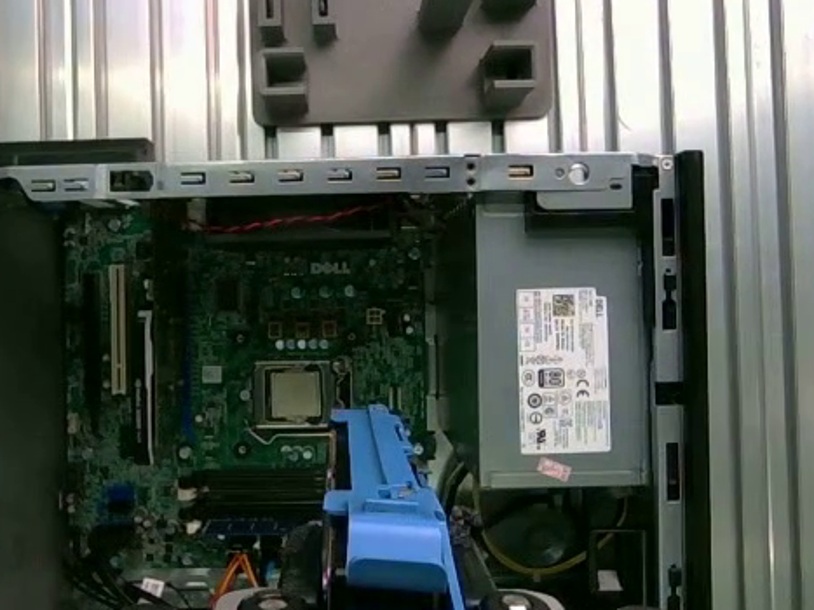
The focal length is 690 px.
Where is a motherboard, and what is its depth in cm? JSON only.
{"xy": [217, 345], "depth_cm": 46.5}
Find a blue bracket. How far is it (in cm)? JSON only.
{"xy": [398, 537], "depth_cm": 12.9}
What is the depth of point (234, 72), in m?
0.483
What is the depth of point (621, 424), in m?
0.321
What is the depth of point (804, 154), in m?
0.480
